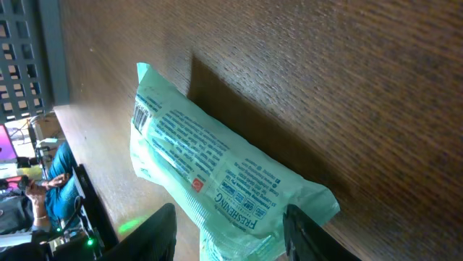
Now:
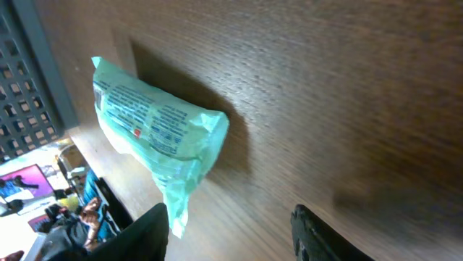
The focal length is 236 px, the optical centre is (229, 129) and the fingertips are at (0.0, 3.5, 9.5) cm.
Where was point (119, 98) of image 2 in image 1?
[175, 129]
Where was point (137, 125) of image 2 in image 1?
[198, 174]
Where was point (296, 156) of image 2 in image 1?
out of view
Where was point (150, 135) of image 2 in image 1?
[219, 194]
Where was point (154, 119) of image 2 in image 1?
[228, 175]
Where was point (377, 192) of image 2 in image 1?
out of view
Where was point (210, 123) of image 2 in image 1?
[309, 198]
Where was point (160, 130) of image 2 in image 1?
[235, 192]
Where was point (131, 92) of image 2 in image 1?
[193, 125]
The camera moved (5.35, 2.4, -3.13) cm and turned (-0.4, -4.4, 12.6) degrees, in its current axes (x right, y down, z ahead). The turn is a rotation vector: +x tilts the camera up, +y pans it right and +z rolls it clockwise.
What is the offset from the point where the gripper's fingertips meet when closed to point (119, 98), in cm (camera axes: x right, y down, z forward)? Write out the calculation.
Match in image 1: (175, 129)
Lens distortion: small
Without the rotation = (175, 129) rotated by (0.4, 4.4, -12.6) degrees = (195, 137)
Parallax in x = 195 - 119 = 76 px
Pixels from centre = 195 - 229 = -34 px
Depth = (focal length * move right - pixels from centre * move ahead) / parallax = (236 * 5.35 - (-34) * (-3.13)) / 76 = (1262.6 - 106.42) / 76 = 1156.18 / 76 = 15.2 cm
Right of the camera = (x - centre x) * depth / focal length = (119 - 229) * 15.2 / 236 = -7.1 cm
Down from the camera = (y - centre y) * depth / focal length = (98 - 129) * 15.2 / 236 = -2.0 cm
From the fingertips = (right, down, depth) - fingertips = (-7.1, -2.0, 15.2) - (0.0, 3.5, 9.5) = (-7.1, -5.5, 5.7) cm
Between the fingers? no
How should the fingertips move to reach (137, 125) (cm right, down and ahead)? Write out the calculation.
Match in image 1: (198, 174)
Lens distortion: small
Without the rotation = (198, 174) rotated by (0.4, 4.4, -12.6) degrees = (226, 176)
Parallax in x = 226 - 137 = 89 px
Pixels from centre = 226 - 229 = -3 px
Depth = (focal length * move right - pixels from centre * move ahead) / parallax = (236 * 5.35 - (-3) * (-3.13)) / 89 = (1262.6 - 9.39) / 89 = 1253.21 / 89 = 14.1 cm
Right of the camera = (x - centre x) * depth / focal length = (137 - 229) * 14.1 / 236 = -5.5 cm
Down from the camera = (y - centre y) * depth / focal length = (125 - 129) * 14.1 / 236 = -0.2 cm
From the fingertips = (right, down, depth) - fingertips = (-5.5, -0.2, 14.1) - (0.0, 3.5, 9.5) = (-5.5, -3.7, 4.6) cm
Between the fingers? no
